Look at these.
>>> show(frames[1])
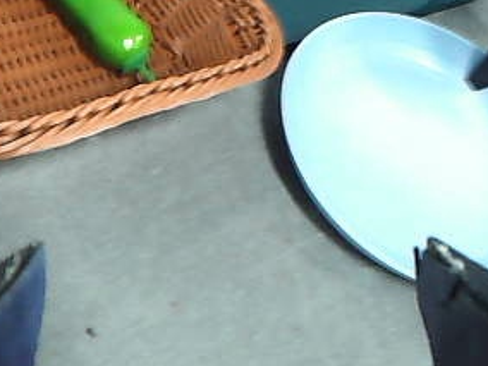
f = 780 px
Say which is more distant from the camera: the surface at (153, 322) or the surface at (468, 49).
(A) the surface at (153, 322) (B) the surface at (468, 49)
B
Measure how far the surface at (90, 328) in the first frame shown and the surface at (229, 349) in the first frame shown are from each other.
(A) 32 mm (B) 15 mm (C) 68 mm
C
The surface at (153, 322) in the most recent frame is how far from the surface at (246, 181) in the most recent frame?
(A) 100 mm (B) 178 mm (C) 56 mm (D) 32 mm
A
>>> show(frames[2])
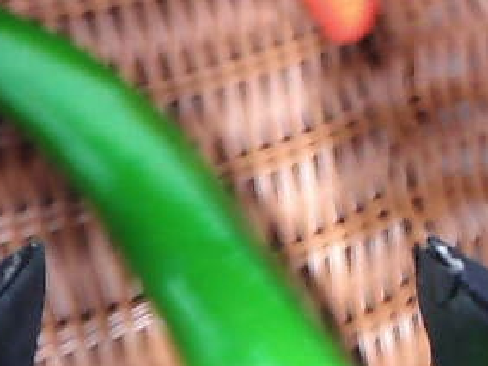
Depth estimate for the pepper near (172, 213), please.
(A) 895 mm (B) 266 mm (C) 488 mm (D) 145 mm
D
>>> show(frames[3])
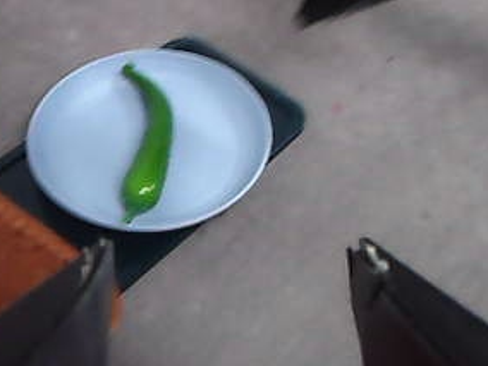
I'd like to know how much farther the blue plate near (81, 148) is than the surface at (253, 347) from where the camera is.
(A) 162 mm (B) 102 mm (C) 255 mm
B
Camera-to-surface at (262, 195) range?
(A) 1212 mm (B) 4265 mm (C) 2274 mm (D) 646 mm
D
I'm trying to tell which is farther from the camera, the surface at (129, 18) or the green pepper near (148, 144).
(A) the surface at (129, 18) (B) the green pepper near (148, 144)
A
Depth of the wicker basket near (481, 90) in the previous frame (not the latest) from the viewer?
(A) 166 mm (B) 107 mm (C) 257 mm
A
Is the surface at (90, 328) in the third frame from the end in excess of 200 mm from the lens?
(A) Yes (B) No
A
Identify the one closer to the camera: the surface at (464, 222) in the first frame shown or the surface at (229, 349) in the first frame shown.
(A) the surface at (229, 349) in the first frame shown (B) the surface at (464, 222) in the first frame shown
A
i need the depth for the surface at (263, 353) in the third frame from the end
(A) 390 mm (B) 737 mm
A
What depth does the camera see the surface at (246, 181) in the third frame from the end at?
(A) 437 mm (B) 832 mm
A
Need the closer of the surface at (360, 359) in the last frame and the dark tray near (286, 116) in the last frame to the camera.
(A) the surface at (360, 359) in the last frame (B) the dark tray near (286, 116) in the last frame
A
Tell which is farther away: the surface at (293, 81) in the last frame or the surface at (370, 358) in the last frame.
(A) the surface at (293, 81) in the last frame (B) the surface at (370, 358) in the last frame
A
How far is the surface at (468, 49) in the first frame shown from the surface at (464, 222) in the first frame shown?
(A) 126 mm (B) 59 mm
A
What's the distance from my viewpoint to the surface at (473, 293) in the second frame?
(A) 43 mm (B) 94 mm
B
